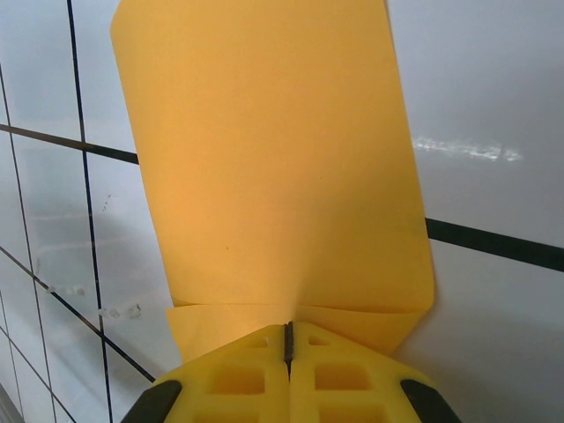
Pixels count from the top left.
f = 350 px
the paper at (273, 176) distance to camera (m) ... 0.09
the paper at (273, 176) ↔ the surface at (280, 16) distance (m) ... 0.04
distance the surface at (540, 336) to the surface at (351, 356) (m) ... 0.03
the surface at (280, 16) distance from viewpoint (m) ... 0.08
